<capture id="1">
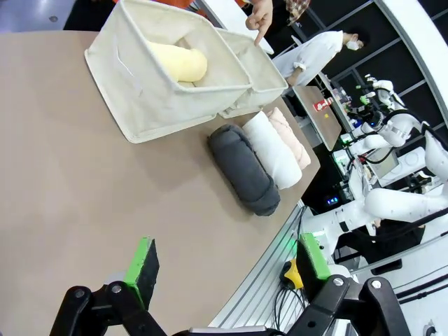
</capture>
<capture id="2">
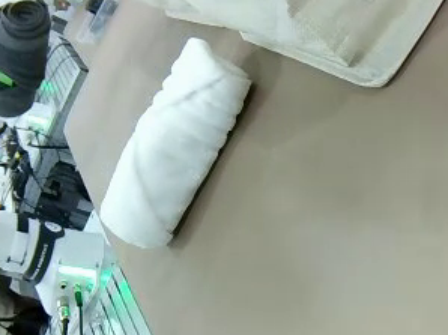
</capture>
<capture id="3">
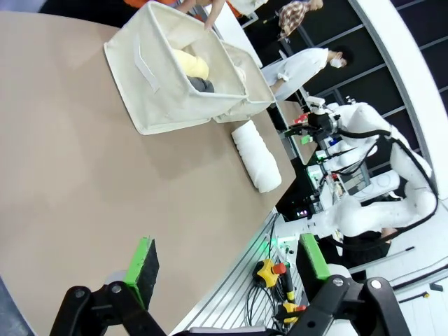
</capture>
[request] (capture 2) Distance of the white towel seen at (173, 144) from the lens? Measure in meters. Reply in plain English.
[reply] Its depth is about 0.540 m.
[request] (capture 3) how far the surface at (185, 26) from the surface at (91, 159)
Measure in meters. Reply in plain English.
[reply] My estimate is 0.383 m.
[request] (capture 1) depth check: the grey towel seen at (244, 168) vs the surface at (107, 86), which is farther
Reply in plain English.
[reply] The grey towel seen at (244, 168), it's more distant.
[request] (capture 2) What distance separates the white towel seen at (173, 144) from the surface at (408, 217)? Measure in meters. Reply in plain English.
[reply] ~0.266 m
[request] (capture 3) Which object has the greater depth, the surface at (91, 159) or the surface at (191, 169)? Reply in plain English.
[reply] The surface at (191, 169), by depth.
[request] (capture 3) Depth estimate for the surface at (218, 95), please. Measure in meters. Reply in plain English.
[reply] About 0.458 m from the camera.
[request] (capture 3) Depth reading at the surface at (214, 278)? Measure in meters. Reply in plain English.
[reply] Somewhere near 0.466 m.
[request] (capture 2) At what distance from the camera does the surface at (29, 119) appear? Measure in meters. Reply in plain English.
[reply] It's about 2.067 m away.
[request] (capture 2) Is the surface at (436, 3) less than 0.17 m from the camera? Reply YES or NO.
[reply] NO
